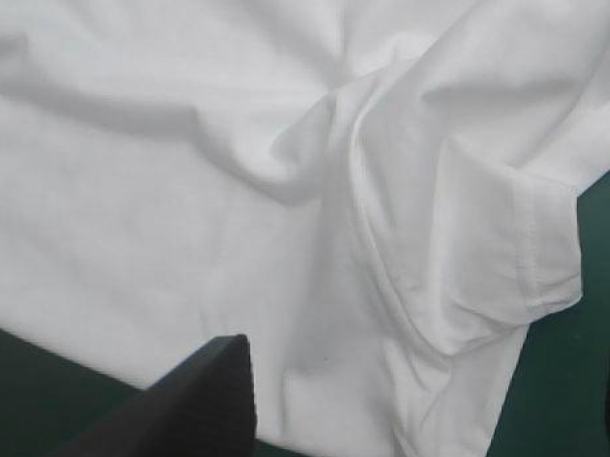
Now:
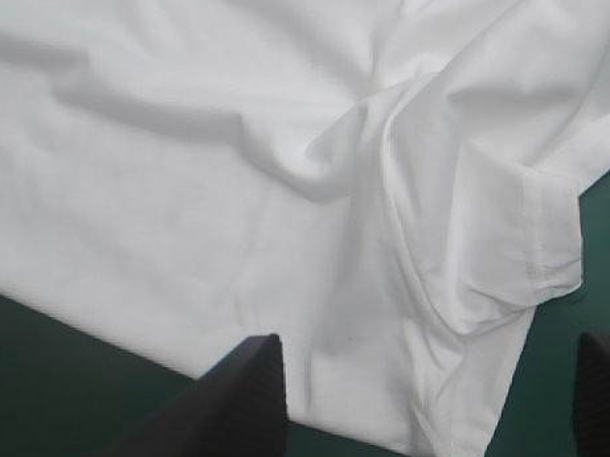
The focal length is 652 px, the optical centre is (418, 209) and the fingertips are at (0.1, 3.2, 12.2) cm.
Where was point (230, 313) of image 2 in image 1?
[197, 327]
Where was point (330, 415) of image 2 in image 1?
[306, 437]
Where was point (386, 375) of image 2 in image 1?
[366, 396]
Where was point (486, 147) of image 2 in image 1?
[471, 146]
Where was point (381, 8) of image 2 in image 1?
out of view
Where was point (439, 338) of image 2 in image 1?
[424, 358]
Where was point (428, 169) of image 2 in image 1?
[402, 179]
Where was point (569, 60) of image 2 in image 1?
[565, 48]
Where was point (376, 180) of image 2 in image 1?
[345, 189]
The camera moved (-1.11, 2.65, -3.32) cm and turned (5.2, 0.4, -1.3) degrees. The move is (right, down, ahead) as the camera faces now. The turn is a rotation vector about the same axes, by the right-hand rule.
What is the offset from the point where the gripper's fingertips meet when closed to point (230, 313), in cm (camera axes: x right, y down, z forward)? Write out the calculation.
Same point in image 1: (197, 327)
Lens distortion: small
With the camera's turn undone = (197, 327) rotated by (-5.2, -0.4, 1.3) degrees = (184, 384)
Disparity in y = 384 - 313 = 71 px
Pixels from centre = 384 - 209 = 175 px
Depth = (focal length * move down - pixels from centre * move ahead) / disparity = (652 * 2.65 - 175 * (-3.32)) / 71 = (1727.8 - (-581)) / 71 = 2308.8 / 71 = 32.5 cm
Right of the camera = (x - centre x) * depth / focal length = (230 - 418) * 32.5 / 652 = -9.4 cm
Down from the camera = (y - centre y) * depth / focal length = (313 - 209) * 32.5 / 652 = 5.2 cm
From the fingertips = (right, down, depth) - fingertips = (-9.4, 5.2, 32.5) - (0.1, 3.2, 12.2) = (-9.5, 2.0, 20.3) cm
If I closed now, would that point be between the fingertips? no
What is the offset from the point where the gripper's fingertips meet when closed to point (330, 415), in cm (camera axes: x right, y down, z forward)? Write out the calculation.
Same point in image 1: (306, 437)
Lens distortion: small
With the camera's turn undone = (306, 437) rotated by (-5.2, -0.4, 1.3) degrees = (291, 503)
Disparity in y = 503 - 415 = 88 px
Pixels from centre = 503 - 209 = 294 px
Depth = (focal length * move down - pixels from centre * move ahead) / disparity = (652 * 2.65 - 294 * (-3.32)) / 88 = (1727.8 - (-976.08)) / 88 = 2703.88 / 88 = 30.7 cm
Right of the camera = (x - centre x) * depth / focal length = (330 - 418) * 30.7 / 652 = -4.1 cm
Down from the camera = (y - centre y) * depth / focal length = (415 - 209) * 30.7 / 652 = 9.7 cm
From the fingertips = (right, down, depth) - fingertips = (-4.1, 9.7, 30.7) - (0.1, 3.2, 12.2) = (-4.2, 6.5, 18.5) cm
If I closed now, would that point be between the fingertips? no
